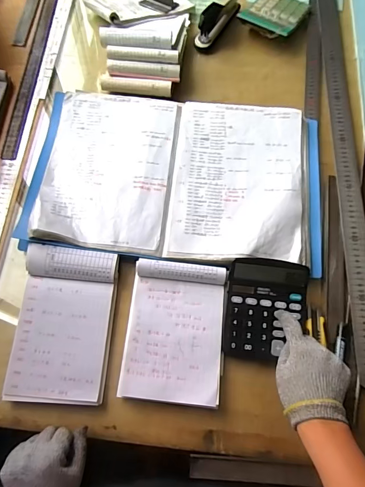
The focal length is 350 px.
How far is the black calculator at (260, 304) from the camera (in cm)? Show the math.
Endpoints: (265, 258), (265, 363)
Real size ~ 15.4 cm
Size in the image = 363 - 258 = 105 px
Depth = focal length * real size / size in the image = 350 * 15.4 / 105 = 51.3 cm
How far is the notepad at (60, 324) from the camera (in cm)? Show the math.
Endpoints: (71, 247), (51, 403)
Real size ~ 23.3 cm
Size in the image = sqrt((71 - 51)**2 + (403 - 247)**2) = 157 px
Depth = focal length * real size / size in the image = 350 * 23.3 / 157 = 51.9 cm
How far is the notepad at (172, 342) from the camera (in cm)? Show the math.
Endpoints: (184, 262), (167, 403)
Real size ~ 20.8 cm
Size in the image = sqrt((184 - 167)**2 + (403 - 262)**2) = 142 px
Depth = focal length * real size / size in the image = 350 * 20.8 / 142 = 51.3 cm
